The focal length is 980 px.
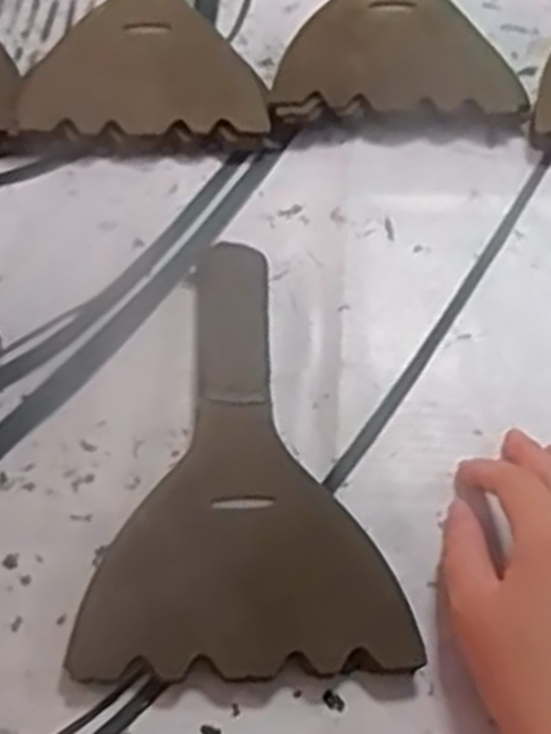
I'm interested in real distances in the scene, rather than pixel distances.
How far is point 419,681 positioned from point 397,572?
5.2 cm

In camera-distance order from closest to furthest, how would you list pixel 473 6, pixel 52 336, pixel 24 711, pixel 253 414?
1. pixel 24 711
2. pixel 253 414
3. pixel 52 336
4. pixel 473 6

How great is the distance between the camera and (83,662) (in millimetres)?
417

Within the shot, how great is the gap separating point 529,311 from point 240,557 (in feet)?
0.744

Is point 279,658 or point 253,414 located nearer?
point 279,658

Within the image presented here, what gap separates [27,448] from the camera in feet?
1.606

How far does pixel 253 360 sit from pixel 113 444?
0.272 ft

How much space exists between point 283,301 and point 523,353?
0.133 meters

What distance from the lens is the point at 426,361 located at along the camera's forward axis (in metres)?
0.528

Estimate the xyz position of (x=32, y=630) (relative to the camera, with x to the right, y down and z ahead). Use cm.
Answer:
(-10.9, 11.9, 43.5)

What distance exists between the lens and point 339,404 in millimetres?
510

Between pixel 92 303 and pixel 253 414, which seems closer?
pixel 253 414

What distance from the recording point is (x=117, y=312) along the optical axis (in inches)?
21.46

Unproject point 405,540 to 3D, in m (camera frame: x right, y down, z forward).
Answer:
(0.062, 0.083, 0.468)

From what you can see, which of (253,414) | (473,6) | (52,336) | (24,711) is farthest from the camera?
(473,6)

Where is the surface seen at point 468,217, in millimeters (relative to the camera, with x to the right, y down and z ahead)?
(114, -88, 588)

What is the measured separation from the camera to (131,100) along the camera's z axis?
0.609 m

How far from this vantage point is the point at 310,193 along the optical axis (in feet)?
1.975

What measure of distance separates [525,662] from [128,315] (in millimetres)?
280

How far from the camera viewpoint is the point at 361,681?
42.6 cm

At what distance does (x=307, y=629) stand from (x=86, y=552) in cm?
11.2

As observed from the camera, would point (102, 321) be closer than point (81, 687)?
No

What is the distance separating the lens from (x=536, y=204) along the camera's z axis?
1.952 ft
